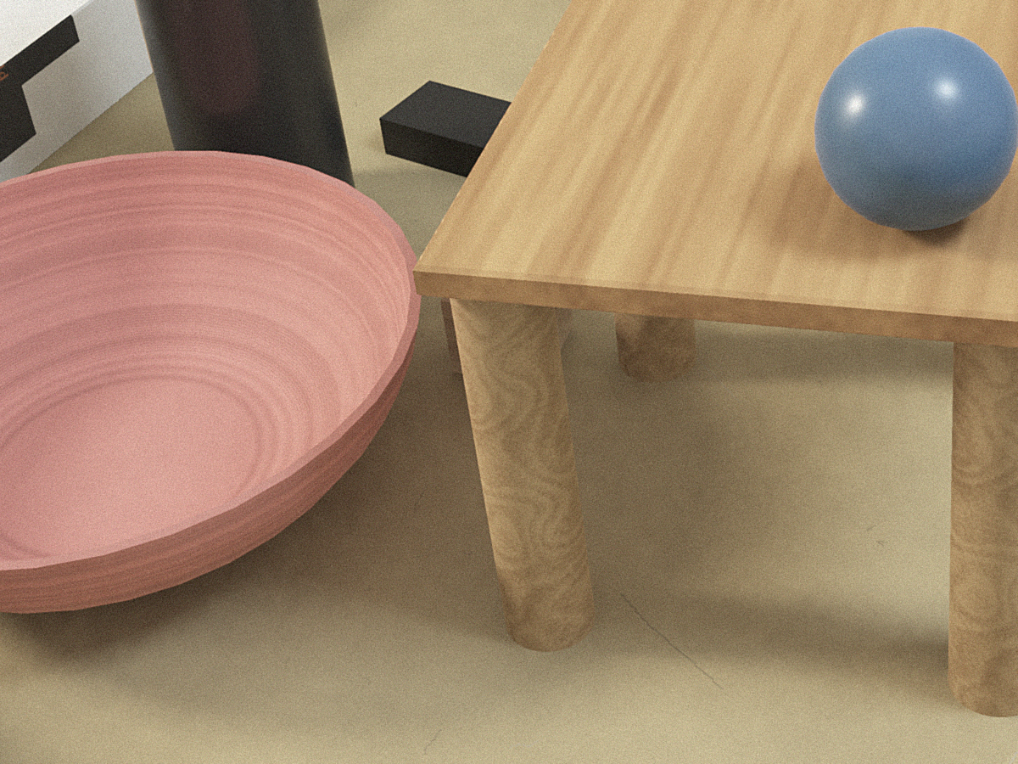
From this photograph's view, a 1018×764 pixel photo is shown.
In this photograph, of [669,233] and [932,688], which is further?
[932,688]

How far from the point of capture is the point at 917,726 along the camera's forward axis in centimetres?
45.1

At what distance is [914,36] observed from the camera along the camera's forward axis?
1.270ft

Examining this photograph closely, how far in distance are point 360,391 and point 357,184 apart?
5.40 inches

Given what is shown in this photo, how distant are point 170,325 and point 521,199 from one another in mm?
192

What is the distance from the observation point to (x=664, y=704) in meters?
0.465

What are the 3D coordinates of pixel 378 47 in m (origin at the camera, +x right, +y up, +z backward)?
(-0.047, 0.122, -0.735)

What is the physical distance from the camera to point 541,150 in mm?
448

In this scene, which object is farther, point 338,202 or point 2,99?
point 2,99

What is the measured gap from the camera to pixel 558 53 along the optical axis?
0.482 meters

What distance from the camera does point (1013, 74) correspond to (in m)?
0.449

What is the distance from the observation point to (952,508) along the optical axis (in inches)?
16.75

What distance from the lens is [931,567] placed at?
490 mm

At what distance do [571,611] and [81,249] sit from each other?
0.210m

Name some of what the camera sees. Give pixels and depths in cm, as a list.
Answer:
- ball (916, 128): 37.9 cm

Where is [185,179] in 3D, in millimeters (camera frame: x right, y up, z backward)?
(-96, 60, -596)

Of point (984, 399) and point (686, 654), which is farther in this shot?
point (686, 654)

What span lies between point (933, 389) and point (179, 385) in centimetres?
21.2
